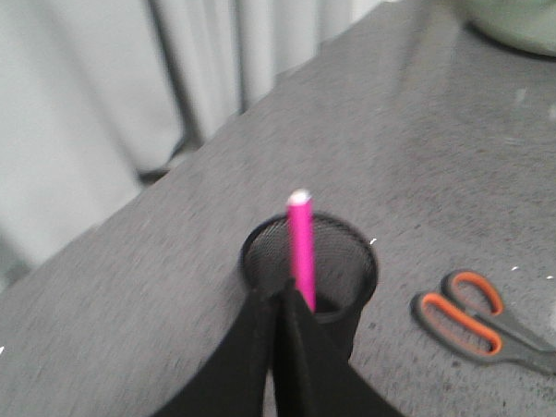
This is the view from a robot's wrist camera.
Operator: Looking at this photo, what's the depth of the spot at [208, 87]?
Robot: Approx. 501 millimetres.
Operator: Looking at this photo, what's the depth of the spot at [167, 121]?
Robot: Approx. 505 millimetres.
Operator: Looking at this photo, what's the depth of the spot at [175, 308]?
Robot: Approx. 372 millimetres.
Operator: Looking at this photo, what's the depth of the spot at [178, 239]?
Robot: Approx. 421 millimetres.
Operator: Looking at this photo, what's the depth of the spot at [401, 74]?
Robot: Approx. 624 millimetres.
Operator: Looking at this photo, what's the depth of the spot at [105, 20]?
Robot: Approx. 379 millimetres.
